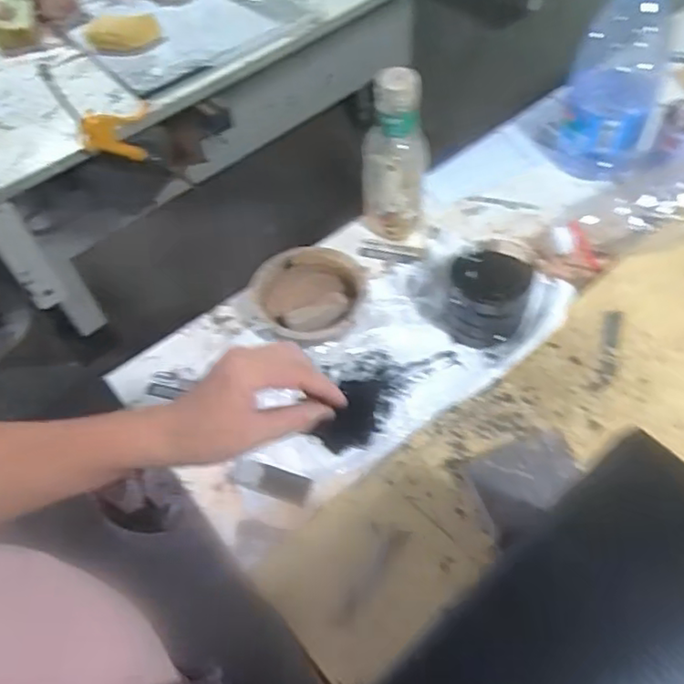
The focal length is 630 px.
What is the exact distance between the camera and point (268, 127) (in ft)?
5.868

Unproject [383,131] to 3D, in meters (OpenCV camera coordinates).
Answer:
(0.047, -0.236, 0.704)

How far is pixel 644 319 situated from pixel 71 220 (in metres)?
1.214

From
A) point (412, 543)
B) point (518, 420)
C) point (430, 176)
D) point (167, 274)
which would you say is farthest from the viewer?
point (167, 274)

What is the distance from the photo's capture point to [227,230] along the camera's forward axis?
2.149 meters

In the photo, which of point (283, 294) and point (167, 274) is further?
point (167, 274)

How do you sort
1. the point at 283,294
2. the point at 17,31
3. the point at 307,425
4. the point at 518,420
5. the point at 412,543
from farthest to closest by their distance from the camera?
1. the point at 17,31
2. the point at 283,294
3. the point at 518,420
4. the point at 412,543
5. the point at 307,425

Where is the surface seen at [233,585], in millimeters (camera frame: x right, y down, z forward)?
(-204, 459, 1184)

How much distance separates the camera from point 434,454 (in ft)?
2.022

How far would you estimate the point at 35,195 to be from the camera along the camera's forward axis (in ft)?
4.469

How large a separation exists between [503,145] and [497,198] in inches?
4.57

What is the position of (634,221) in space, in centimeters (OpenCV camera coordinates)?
(35.7, -14.7, 76.4)

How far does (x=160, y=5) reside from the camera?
1.225 m

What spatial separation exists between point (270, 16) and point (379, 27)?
70.4 centimetres

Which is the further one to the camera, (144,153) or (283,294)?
(144,153)

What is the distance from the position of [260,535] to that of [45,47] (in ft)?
3.402

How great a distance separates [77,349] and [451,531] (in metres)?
1.722

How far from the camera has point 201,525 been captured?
1.188m

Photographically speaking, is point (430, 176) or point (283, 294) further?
point (430, 176)

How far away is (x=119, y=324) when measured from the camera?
2.030m

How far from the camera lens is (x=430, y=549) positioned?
56.1cm

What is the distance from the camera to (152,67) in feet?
3.489

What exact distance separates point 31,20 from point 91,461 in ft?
3.655
